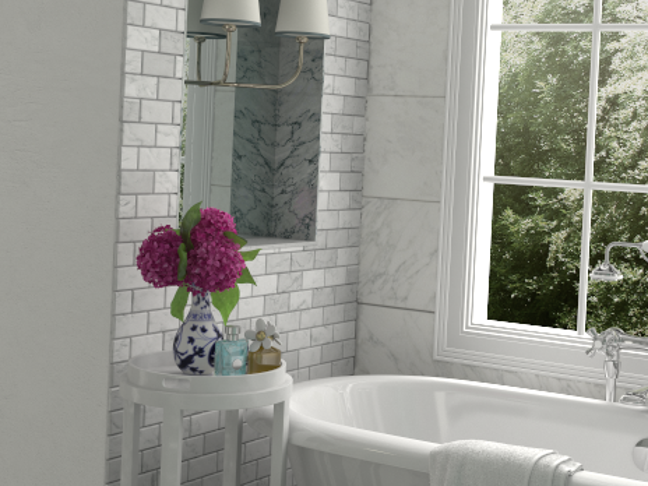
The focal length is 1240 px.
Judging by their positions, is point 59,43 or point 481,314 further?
point 481,314

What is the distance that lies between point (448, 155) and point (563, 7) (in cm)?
558

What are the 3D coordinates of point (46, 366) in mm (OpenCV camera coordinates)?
(-786, 350, 3680)

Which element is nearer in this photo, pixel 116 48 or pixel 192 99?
pixel 116 48

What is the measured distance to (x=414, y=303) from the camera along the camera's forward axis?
4374 millimetres

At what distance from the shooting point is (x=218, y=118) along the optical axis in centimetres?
409

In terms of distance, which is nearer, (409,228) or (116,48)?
(116,48)

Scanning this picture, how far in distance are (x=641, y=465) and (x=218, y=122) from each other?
1.72 meters

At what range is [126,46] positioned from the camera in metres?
3.46

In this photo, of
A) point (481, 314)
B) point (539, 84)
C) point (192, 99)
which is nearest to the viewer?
point (192, 99)

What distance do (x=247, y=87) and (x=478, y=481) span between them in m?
1.65

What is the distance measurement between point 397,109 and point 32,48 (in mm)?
1309

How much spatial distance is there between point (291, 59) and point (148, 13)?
859mm

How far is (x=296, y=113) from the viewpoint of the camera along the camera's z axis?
4.28 m

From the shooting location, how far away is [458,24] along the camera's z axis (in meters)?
4.21

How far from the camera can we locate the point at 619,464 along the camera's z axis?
3628 millimetres

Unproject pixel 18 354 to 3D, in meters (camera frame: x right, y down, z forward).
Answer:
(-0.88, 0.32, 3.74)

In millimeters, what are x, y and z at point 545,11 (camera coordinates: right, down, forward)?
(1730, -1813, 9520)

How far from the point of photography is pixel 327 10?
403 centimetres

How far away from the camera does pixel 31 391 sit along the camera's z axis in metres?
3.72

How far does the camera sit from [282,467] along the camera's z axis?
3.31 meters

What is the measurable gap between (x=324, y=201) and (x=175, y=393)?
4.24ft

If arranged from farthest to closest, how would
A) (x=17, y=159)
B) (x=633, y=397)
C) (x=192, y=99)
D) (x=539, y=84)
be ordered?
1. (x=539, y=84)
2. (x=192, y=99)
3. (x=17, y=159)
4. (x=633, y=397)
